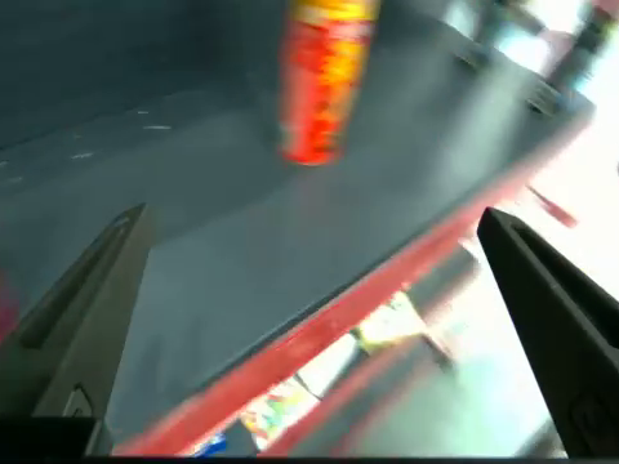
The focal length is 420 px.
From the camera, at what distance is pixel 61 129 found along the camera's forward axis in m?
0.411

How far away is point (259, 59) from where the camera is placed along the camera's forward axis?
20.83 inches

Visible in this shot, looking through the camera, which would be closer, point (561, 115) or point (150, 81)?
point (150, 81)

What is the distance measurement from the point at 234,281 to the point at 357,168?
213 mm

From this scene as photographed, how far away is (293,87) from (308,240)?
164 mm

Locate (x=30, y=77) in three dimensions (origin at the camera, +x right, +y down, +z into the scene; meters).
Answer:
(-0.249, -0.137, 0.364)

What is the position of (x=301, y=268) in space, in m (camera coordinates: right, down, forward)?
(-0.008, 0.035, 0.393)

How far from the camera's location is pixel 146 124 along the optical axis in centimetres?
47.6

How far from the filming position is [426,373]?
121.7 cm

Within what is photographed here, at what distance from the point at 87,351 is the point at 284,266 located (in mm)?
313

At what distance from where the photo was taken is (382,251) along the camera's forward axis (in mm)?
417

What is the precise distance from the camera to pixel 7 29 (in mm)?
332

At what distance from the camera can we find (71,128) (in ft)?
1.370

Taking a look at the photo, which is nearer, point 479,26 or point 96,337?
point 96,337

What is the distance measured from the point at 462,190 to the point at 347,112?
185 mm

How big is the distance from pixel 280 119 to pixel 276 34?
103 mm

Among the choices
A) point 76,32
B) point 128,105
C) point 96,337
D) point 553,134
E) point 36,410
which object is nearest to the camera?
point 36,410

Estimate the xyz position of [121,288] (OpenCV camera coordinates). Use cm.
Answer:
(-4.5, 1.4, 9.9)

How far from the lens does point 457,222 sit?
46.0cm

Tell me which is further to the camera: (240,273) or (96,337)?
(240,273)

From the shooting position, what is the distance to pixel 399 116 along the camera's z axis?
22.90 inches

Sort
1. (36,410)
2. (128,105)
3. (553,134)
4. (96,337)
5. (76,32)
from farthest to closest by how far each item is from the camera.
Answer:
(553,134)
(128,105)
(76,32)
(96,337)
(36,410)

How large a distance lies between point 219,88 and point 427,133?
272mm
